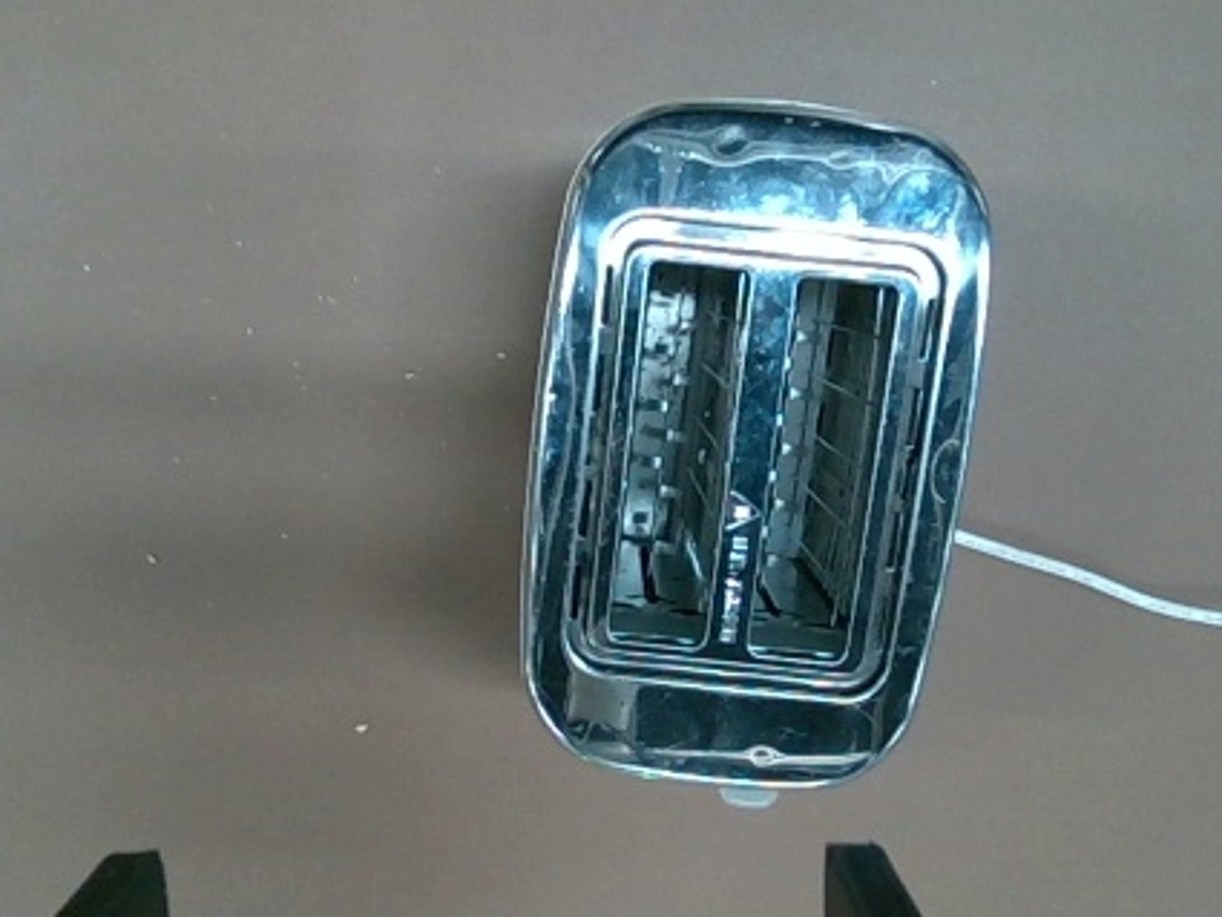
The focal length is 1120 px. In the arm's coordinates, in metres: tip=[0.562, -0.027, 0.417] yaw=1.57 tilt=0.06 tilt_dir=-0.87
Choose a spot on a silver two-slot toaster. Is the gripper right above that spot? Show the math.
Silver two-slot toaster: at (760, 490)
Where the gripper would land: (566, 521)
Offset right in the image ≈ 0.069 m
Offset up in the image ≈ 0.011 m
Image right, in the arm's axes = (cos(yaw), sin(yaw)) = (cos(1.57), sin(1.57)) = (0.001, 1.000)
Image up, in the arm's axes = (-sin(yaw), cos(yaw)) = (-1.000, 0.001)
Move = offset right × image right + offset up × image up = 0.069 × (0.001, 1.000) + 0.011 × (-1.000, 0.001) = (-0.011, 0.069) m
Goal = tip + move = (0.562, -0.027) + (-0.011, 0.069) = (0.551, 0.042) m
Length of the move = √((-0.011)² + 0.069²) = 0.070 m
Lined up (within 0.02 m)? 0.070 ≥ 0.02, so no
